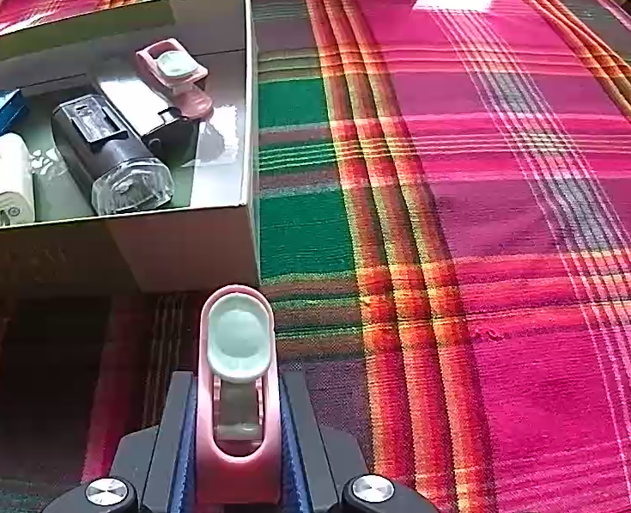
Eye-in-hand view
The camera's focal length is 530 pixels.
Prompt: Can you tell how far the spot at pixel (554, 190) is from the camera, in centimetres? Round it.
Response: 18 cm or so.

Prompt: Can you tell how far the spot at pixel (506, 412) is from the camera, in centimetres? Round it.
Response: 13 cm or so.

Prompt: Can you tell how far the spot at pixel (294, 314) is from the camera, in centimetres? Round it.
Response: 15 cm or so.

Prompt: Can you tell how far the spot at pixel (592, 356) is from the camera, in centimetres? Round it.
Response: 14 cm or so.

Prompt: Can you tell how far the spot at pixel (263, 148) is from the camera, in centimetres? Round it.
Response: 20 cm or so.

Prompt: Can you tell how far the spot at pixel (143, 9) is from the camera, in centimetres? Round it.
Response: 22 cm or so.

